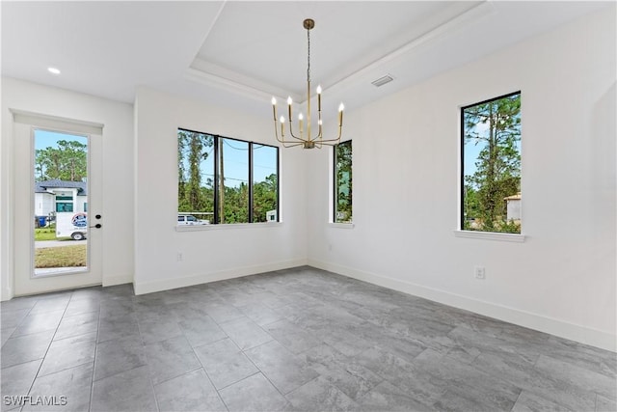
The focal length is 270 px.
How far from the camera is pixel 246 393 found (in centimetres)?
173

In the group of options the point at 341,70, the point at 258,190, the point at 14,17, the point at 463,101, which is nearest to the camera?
the point at 14,17

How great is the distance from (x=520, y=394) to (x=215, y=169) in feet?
14.5

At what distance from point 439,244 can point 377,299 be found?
3.46ft

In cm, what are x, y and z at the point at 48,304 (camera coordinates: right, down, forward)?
(-317, 120, 326)

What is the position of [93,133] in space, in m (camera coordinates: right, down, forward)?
(-3.28, -1.10, 4.05)

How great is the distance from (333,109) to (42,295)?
4995mm

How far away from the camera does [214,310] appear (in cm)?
311

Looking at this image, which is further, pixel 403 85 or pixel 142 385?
pixel 403 85

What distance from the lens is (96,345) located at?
90.7 inches

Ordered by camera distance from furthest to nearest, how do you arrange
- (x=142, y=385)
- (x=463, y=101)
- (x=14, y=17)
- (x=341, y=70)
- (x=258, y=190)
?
(x=258, y=190), (x=341, y=70), (x=463, y=101), (x=14, y=17), (x=142, y=385)

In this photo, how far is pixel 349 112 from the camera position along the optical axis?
180 inches

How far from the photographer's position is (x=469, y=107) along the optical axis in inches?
127

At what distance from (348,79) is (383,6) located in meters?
1.15

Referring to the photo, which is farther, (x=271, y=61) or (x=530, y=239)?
(x=271, y=61)

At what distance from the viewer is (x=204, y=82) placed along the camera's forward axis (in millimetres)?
3623

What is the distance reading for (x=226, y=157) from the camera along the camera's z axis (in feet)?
15.1

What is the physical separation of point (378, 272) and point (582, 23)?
3462 mm

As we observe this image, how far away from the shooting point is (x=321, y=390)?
1757mm

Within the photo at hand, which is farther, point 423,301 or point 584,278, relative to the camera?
point 423,301

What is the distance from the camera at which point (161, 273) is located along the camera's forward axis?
3822 mm

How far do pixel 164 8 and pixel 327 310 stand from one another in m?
3.35

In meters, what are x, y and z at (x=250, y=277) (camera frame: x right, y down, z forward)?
(-0.99, 1.22, 4.55)
